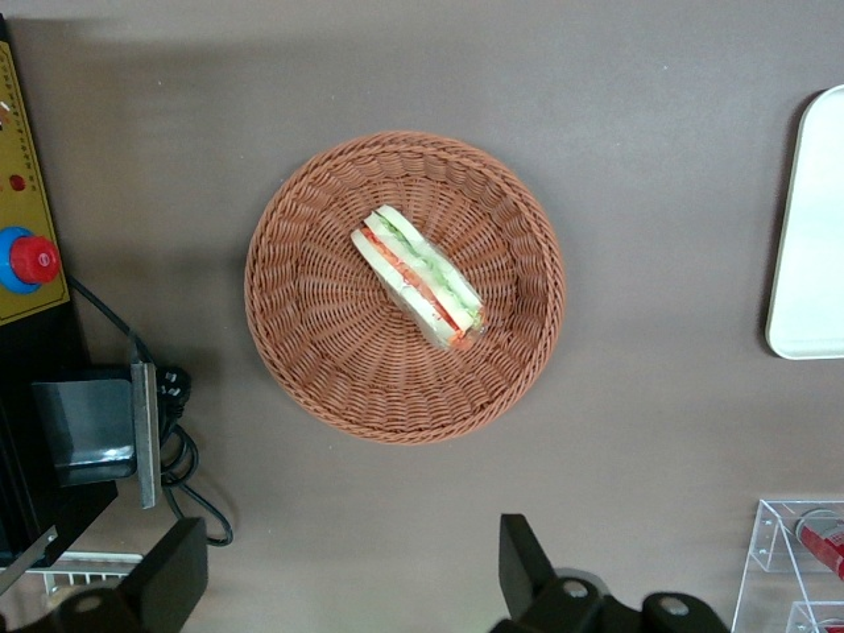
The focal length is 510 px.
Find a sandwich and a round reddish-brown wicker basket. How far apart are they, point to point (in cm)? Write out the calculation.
Sandwich: at (420, 277), depth ≈ 42.3 cm
Round reddish-brown wicker basket: at (352, 359), depth ≈ 53.0 cm
Difference across the image ≈ 10.3 cm
Depth difference = 53.0 − 42.3 = 10.7 cm
Total distance = √(difference across the image² + depth difference²) = √(10.3² + 10.7²) = 14.9 cm
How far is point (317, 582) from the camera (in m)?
0.62
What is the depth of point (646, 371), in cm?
54.7
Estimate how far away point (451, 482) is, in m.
0.58
